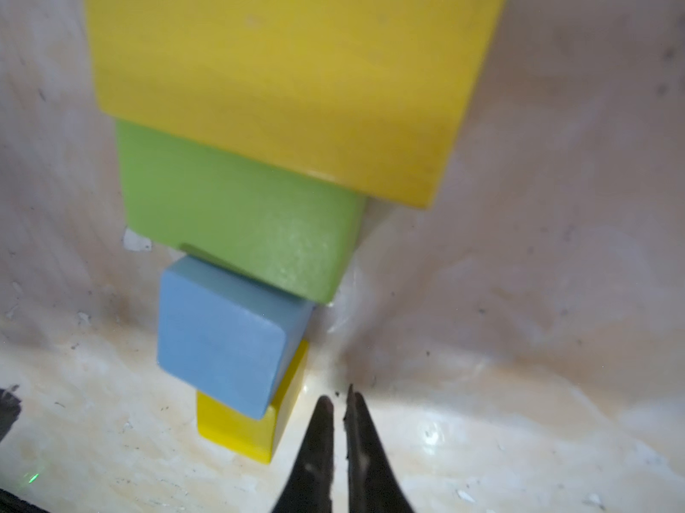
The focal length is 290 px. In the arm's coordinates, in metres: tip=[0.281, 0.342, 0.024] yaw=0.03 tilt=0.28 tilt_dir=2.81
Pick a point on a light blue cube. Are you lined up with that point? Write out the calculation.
Light blue cube: at (222, 328)
Where the gripper would land: (346, 391)
Offset right in the image ≈ -0.021 m
Offset up in the image ≈ 0.044 m
Image right, in the arm's axes = (cos(yaw), sin(yaw)) = (cos(0.03), sin(0.03)) = (1.000, 0.030)
Image up, in the arm's axes = (-sin(yaw), cos(yaw)) = (-0.030, 1.000)
Move = offset right · image right + offset up · image up = -0.021 · (1.000, 0.030) + 0.044 · (-0.030, 1.000) = (-0.022, 0.043) m
Goal = tip + move = (0.281, 0.342) + (-0.022, 0.043) = (0.259, 0.385) m
Distance to move = √((-0.022)² + 0.043²) = 0.048 m
Lined up (within 0.02 m)? 0.048 ≥ 0.02, so no
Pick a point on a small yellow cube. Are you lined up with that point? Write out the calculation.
Small yellow cube: at (240, 435)
Where the gripper would land: (346, 391)
Offset right in the image ≈ -0.025 m
Offset up in the image ≈ 0.005 m (measured parallel to the ground, though from here the point appears below the landing spot)
Image right, in the arm's axes = (cos(yaw), sin(yaw)) = (cos(0.03), sin(0.03)) = (1.000, 0.030)
Image up, in the arm's axes = (-sin(yaw), cos(yaw)) = (-0.030, 1.000)
Move = offset right · image right + offset up · image up = -0.025 · (1.000, 0.030) + 0.005 · (-0.030, 1.000) = (-0.025, 0.004) m
Goal = tip + move = (0.281, 0.342) + (-0.025, 0.004) = (0.256, 0.346) m
Distance to move = √((-0.025)² + 0.004²) = 0.025 m
Lined up (within 0.02 m)? 0.025 ≥ 0.02, so no
